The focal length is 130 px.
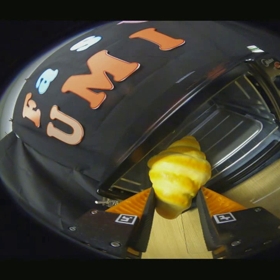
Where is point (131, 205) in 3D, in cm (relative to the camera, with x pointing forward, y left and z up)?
(9.7, 1.1, -6.4)

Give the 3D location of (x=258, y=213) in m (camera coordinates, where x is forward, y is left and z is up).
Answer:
(0.040, -0.071, -0.056)

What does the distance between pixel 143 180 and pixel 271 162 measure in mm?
255

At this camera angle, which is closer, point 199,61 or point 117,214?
point 117,214

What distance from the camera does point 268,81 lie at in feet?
0.203

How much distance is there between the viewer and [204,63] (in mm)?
457

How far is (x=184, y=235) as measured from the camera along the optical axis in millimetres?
186

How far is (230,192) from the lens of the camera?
167 mm

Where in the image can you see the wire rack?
[231, 134]

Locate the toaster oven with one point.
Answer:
(220,116)

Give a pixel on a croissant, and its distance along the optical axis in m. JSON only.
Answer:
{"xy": [178, 176], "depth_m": 0.112}

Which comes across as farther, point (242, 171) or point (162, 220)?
point (162, 220)

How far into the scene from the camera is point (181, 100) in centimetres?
11.6

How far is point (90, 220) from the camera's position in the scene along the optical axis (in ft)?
0.207

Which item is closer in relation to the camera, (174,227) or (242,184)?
(242,184)

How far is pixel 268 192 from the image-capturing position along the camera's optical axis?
0.100 metres

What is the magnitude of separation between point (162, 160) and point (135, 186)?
5.89 inches

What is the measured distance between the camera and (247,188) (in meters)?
0.142

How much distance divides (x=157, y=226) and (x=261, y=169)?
1.030 ft

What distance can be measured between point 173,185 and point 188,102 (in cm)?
9.3
